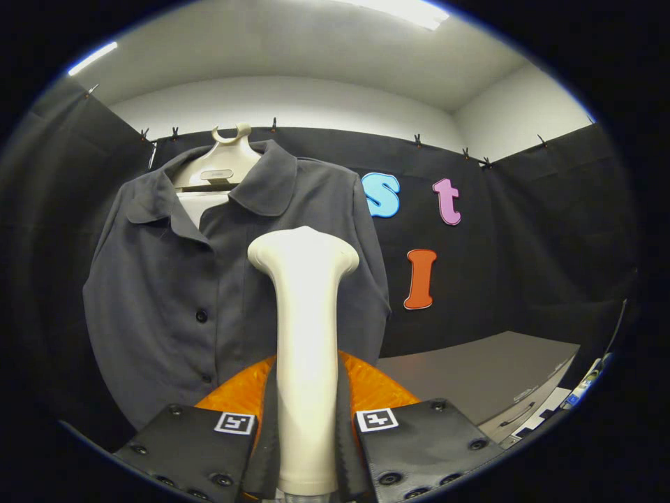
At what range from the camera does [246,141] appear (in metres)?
0.325

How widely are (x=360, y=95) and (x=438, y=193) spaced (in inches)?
54.21

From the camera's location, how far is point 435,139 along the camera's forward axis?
171.7cm

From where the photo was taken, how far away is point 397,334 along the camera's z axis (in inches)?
41.68

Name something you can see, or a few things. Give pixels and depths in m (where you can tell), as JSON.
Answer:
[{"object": "dark grey shirt", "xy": [169, 293], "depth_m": 0.222}, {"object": "pale hanger", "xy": [217, 167]}, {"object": "grey tabletop", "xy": [484, 371], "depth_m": 0.340}, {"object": "garment steamer", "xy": [306, 335], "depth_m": 0.118}]

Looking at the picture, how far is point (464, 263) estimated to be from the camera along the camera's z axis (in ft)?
3.807

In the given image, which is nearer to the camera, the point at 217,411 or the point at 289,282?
the point at 217,411

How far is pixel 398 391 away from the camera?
85 millimetres

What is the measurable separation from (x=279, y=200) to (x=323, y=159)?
950 millimetres

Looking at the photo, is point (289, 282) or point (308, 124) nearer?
point (289, 282)

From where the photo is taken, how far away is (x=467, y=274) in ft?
3.799

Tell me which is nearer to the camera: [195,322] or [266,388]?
[266,388]

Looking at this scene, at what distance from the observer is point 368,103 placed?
161.5 cm

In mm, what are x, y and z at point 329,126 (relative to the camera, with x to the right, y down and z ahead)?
(-15, -1058, 1446)

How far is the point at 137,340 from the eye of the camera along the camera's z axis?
0.636ft

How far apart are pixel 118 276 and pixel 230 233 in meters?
0.191

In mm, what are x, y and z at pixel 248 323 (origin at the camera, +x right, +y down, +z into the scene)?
(-96, 93, 232)

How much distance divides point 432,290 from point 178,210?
1.165 m
